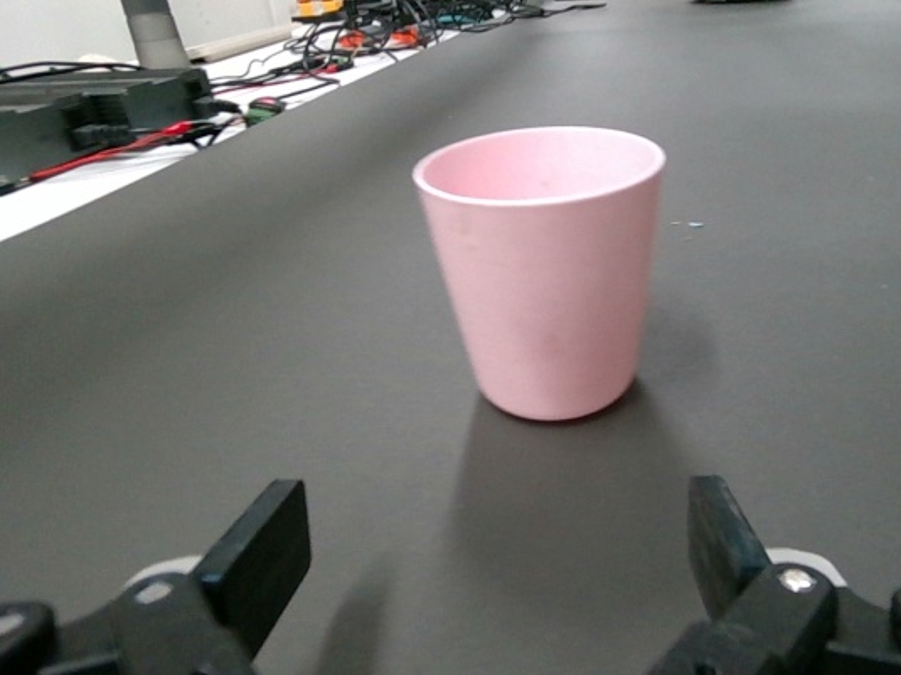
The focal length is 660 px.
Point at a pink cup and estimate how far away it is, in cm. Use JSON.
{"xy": [541, 212], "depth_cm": 16.9}
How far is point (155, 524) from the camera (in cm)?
18.9
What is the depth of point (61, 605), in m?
0.167
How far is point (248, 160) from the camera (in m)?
0.546
